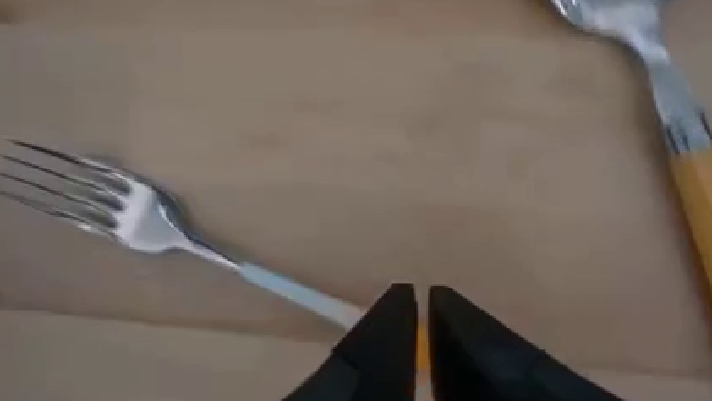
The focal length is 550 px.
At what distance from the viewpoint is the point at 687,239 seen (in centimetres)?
16.0

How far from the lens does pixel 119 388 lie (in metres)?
0.192

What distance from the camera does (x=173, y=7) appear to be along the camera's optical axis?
0.183 meters

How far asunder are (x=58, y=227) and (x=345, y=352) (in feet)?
0.509

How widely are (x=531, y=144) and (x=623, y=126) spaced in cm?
2.7

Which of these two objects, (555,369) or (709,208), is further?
(709,208)

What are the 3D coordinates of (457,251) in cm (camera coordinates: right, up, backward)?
(3.2, -1.6, -17.2)

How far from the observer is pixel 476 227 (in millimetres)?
171

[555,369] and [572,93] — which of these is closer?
[555,369]

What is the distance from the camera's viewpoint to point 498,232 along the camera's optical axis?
0.558 feet

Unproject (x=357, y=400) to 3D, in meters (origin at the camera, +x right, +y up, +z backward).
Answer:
(0.000, -0.022, -0.061)

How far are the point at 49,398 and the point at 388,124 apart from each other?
0.503 ft

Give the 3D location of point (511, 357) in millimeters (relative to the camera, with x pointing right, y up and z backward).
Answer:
(21, -21, -72)

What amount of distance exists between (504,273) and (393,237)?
0.121 feet

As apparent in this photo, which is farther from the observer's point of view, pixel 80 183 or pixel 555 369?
pixel 80 183

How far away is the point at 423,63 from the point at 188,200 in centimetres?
8.9

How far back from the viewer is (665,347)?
0.536 ft

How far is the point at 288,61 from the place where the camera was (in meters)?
0.178

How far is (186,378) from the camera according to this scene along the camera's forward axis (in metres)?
0.188

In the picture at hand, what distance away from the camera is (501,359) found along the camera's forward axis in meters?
0.071

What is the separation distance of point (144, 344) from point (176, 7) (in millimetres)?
114
